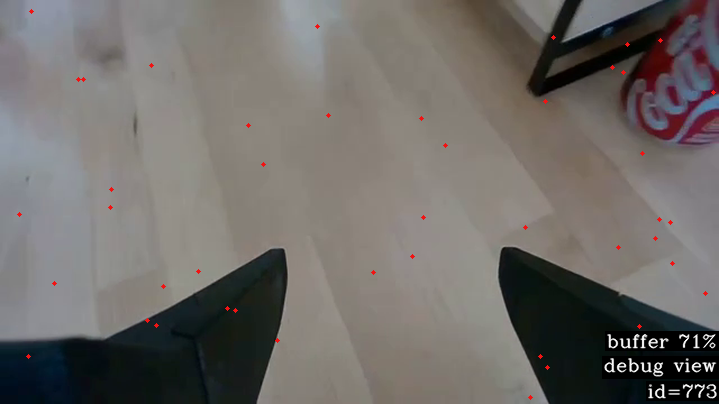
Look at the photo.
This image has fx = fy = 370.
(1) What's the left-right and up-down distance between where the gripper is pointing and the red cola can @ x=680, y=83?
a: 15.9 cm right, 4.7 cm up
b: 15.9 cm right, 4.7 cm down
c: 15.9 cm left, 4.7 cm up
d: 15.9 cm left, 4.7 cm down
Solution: a
